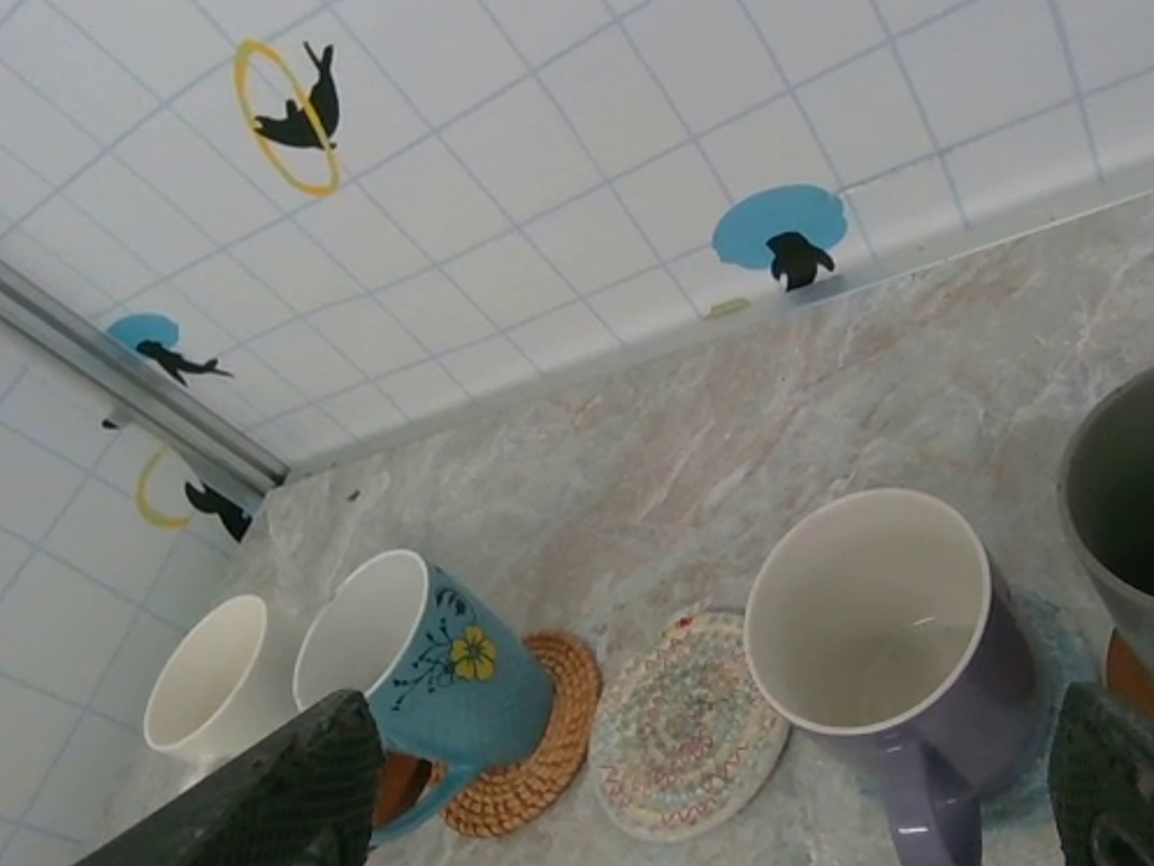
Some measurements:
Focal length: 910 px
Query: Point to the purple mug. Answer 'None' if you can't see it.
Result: x=874, y=625
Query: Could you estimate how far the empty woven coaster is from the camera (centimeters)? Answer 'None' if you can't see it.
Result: 40.6 cm
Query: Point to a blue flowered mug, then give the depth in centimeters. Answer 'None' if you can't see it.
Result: x=421, y=665, 38.3 cm
